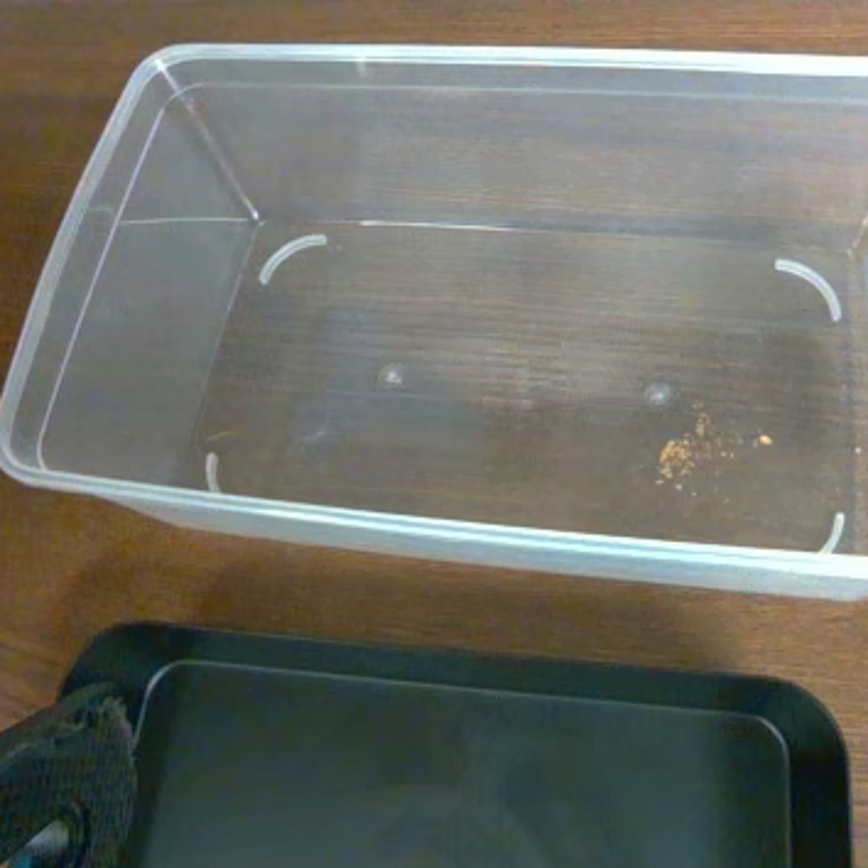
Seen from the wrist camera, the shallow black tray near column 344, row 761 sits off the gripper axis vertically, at 16.9 centimeters down.
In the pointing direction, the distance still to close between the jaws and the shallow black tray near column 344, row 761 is 14.6 centimeters.
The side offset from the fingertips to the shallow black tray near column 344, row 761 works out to 6.9 centimeters to the left.
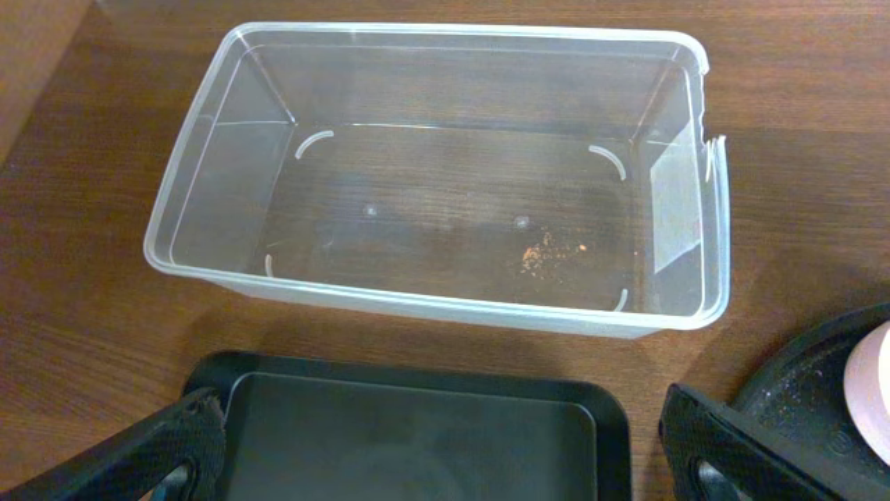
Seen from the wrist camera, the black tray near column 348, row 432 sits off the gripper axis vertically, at 16.7 centimeters down.
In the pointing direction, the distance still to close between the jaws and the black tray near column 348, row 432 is 14.5 centimeters.
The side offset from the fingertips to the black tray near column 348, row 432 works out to 6.5 centimeters to the left.
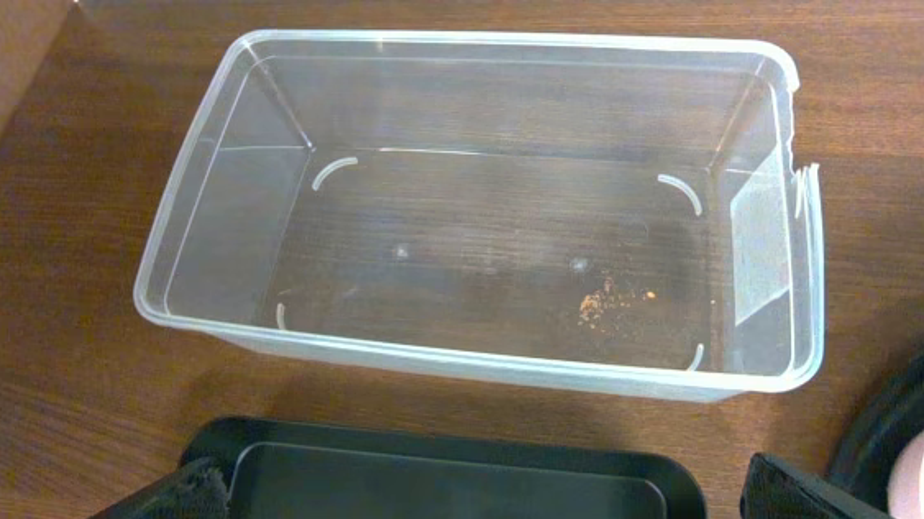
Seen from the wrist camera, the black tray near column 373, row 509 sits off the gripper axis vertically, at 16.7 centimeters down.
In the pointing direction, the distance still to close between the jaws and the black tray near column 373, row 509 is 14.5 centimeters.
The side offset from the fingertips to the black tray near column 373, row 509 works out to 6.5 centimeters to the left.
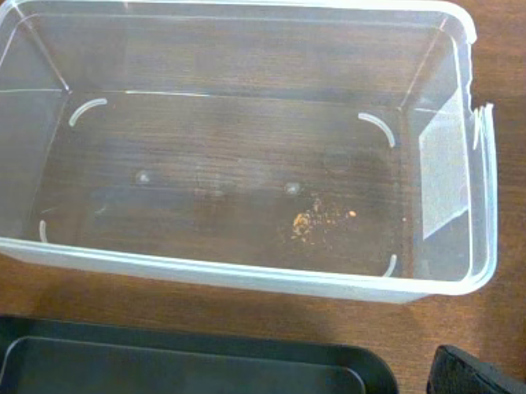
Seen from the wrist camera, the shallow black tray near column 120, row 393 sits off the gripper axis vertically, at 16.9 centimeters down.
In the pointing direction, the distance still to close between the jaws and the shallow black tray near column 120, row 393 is 14.6 centimeters.
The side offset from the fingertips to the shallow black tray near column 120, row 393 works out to 6.6 centimeters to the left.
